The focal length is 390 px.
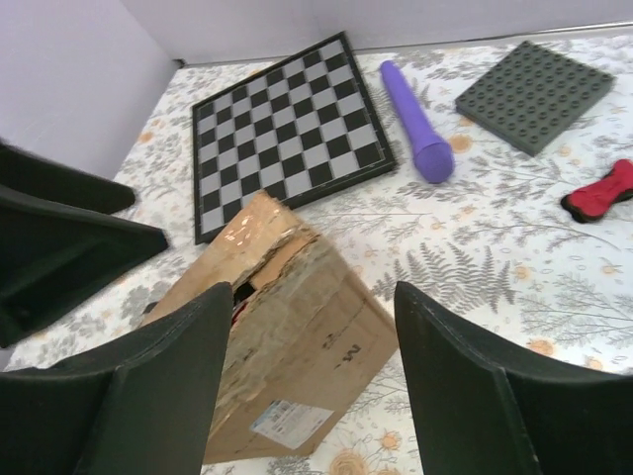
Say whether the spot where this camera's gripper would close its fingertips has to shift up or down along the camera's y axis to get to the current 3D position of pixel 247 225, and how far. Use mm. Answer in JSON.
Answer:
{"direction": "up", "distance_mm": 32}

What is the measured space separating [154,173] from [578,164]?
26.31 inches

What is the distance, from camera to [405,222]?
49.0 centimetres

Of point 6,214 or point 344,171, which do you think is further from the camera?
point 344,171

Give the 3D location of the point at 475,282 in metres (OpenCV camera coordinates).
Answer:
(0.174, 0.045, 0.426)

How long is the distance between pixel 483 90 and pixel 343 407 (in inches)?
16.87

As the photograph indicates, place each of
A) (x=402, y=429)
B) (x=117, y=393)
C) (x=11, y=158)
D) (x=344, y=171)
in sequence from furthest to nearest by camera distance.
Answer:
1. (x=344, y=171)
2. (x=402, y=429)
3. (x=11, y=158)
4. (x=117, y=393)

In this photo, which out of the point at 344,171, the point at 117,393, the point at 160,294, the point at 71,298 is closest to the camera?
the point at 117,393

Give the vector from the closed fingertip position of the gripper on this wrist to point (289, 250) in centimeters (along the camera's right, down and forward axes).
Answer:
(-1.8, -1.3, 11.9)

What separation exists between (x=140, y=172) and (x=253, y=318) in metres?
0.625

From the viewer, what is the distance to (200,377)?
10.9 cm

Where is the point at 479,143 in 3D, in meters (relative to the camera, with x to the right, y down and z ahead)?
(0.209, -0.126, 0.498)

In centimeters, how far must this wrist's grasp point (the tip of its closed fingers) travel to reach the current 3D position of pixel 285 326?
10.3

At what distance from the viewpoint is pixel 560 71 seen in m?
0.473

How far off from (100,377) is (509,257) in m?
0.438

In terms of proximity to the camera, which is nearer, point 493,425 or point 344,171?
point 493,425

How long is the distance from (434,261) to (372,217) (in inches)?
4.04

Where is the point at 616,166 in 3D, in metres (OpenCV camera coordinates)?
(0.314, -0.079, 0.402)

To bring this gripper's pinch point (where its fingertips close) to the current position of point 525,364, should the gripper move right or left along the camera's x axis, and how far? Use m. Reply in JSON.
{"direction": "right", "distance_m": 0.042}

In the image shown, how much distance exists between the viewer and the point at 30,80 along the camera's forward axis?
654 mm

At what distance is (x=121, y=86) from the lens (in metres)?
0.799

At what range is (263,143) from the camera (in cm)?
61.7

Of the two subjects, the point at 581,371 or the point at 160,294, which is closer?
the point at 581,371

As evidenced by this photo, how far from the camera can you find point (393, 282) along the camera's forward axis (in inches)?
18.15

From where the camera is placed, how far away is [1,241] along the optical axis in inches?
6.43

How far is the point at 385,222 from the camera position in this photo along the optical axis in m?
0.500

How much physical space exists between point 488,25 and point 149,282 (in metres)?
0.648
